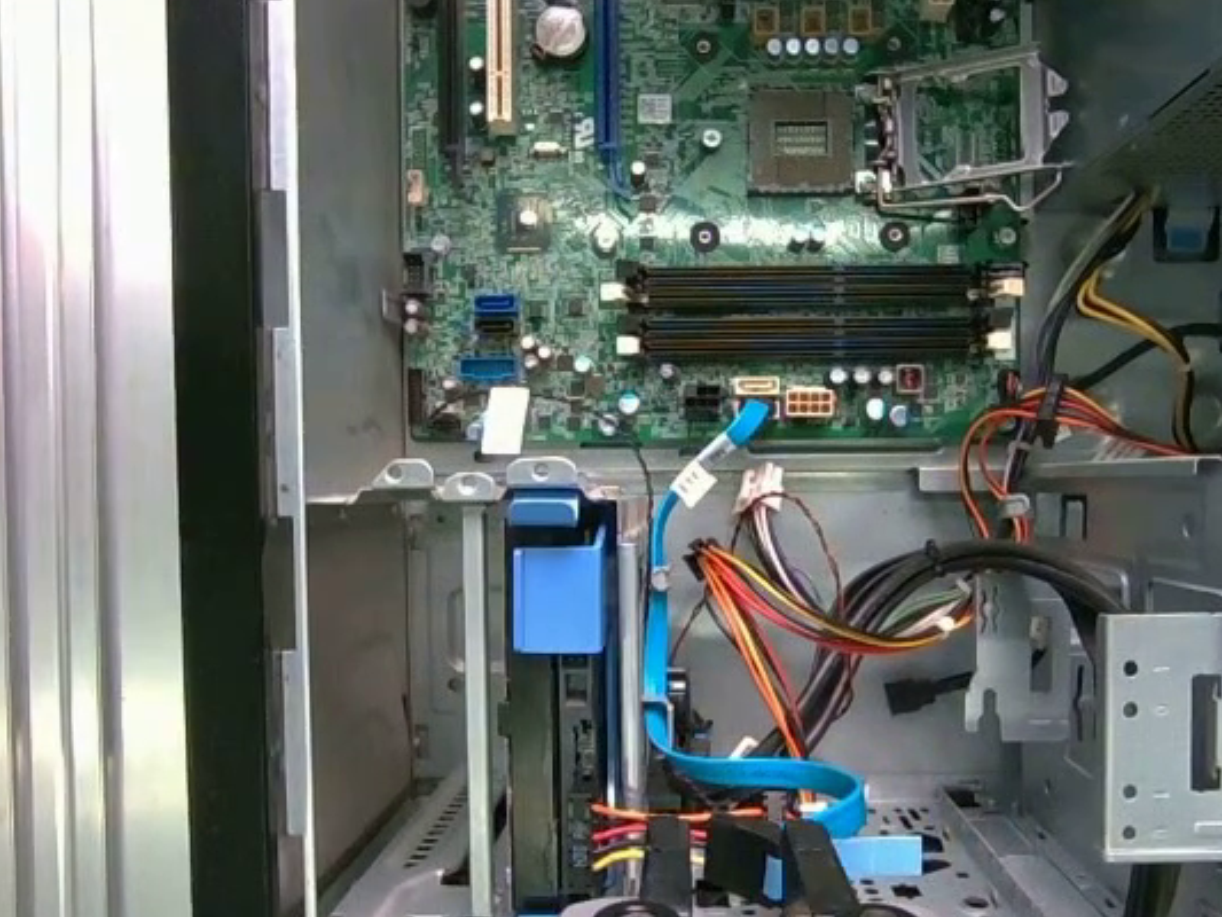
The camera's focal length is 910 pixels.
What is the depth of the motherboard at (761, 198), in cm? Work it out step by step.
True size ~ 24.3 cm
Endpoints: (404, 198), (1019, 198)
Size in the image = 1019 - 404 = 615 px
Depth = focal length * true size / size in the image = 910 * 24.3 / 615 = 36.0 cm
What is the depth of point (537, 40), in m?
0.36
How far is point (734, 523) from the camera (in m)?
0.38
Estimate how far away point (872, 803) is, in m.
0.38
